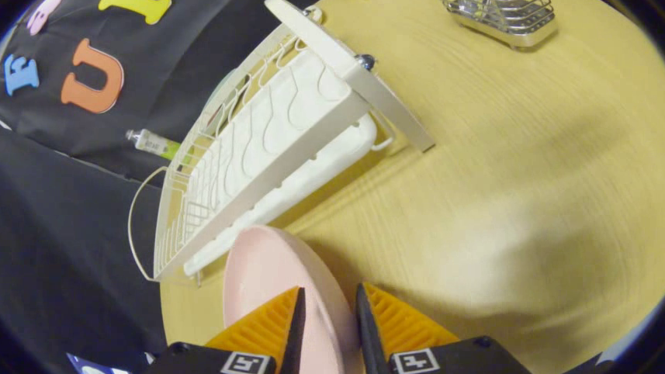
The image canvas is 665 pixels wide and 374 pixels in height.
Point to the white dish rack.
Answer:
(260, 152)

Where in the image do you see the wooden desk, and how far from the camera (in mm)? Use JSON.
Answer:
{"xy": [523, 160], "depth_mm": 108}

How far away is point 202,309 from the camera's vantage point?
318 mm

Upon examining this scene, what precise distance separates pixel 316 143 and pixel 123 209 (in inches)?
40.78

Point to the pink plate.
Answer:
(279, 277)

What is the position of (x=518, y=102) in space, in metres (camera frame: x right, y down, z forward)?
(0.119, -0.063, 0.117)

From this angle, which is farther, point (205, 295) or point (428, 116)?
point (205, 295)

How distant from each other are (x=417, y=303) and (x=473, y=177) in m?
0.09

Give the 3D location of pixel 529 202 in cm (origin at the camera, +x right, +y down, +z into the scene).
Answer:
(10.3, 0.9, 10.0)

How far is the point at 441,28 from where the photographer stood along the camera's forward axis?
0.18 metres

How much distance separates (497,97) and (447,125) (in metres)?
0.04

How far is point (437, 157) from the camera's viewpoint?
5.88 inches

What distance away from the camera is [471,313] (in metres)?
0.10

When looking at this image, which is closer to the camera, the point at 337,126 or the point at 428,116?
the point at 337,126

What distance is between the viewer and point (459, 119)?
0.15 metres

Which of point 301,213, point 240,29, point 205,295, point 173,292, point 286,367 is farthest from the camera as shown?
point 240,29

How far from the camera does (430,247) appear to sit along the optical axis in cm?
13.4

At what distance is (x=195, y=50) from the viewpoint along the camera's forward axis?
1.849ft

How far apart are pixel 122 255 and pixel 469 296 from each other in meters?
1.01

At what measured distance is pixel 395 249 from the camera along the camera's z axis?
0.15 meters
